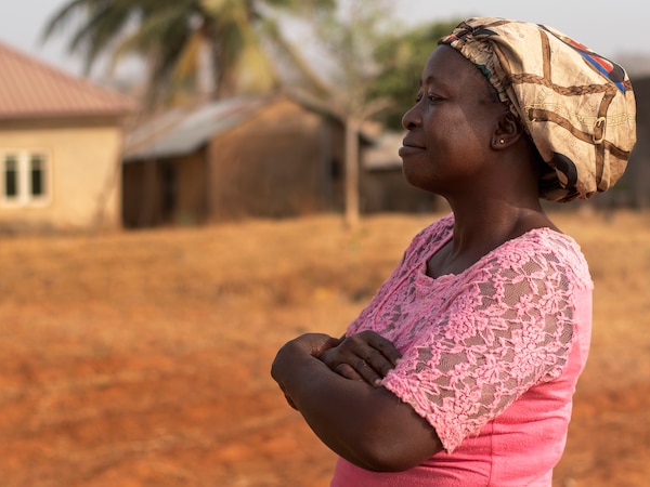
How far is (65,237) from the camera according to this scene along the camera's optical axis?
18.1 metres

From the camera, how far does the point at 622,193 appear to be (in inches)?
861

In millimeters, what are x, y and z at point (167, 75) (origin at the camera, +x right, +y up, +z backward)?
(-4630, 4948, -28276)

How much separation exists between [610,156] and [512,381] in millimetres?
453

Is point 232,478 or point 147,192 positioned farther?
point 147,192

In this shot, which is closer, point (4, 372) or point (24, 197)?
point (4, 372)

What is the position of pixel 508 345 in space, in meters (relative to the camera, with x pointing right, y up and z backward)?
(0.27, -0.15, -1.44)

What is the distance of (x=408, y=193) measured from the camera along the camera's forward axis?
27.7m

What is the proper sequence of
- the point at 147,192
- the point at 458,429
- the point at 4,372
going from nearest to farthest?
the point at 458,429 → the point at 4,372 → the point at 147,192

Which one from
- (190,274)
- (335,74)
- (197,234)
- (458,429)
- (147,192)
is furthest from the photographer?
(147,192)

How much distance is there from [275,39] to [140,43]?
375 centimetres

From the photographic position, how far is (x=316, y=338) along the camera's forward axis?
5.86ft

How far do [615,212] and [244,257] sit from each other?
30.9 ft

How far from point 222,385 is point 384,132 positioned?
22536 mm

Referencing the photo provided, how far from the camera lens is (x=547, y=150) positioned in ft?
5.21

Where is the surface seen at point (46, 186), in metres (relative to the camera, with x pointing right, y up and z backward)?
(-5.43, 1.11, -18.71)

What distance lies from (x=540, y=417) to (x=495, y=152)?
17.6 inches

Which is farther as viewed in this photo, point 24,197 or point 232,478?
point 24,197

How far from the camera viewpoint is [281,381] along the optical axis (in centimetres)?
173

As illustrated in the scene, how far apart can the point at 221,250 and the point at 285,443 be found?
8.94 meters

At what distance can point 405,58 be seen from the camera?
2087cm

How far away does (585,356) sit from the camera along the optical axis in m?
1.56

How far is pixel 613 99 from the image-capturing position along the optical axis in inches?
63.2
